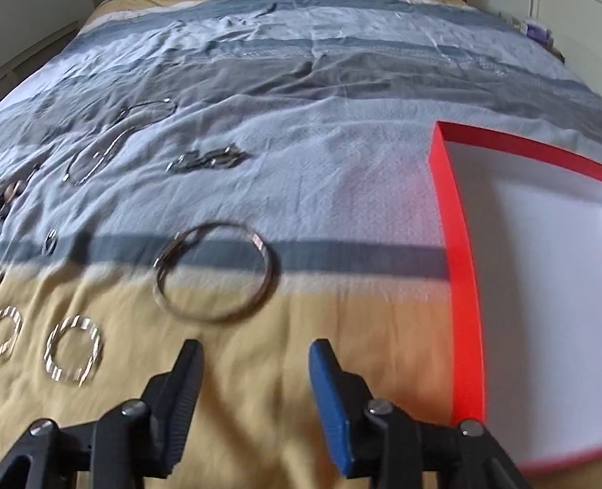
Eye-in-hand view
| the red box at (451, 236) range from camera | 167 mm. |
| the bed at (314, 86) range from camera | 317 mm. |
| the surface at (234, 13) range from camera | 678 mm. |
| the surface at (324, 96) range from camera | 299 mm. |
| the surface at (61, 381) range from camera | 126 mm. |
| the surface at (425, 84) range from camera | 321 mm. |
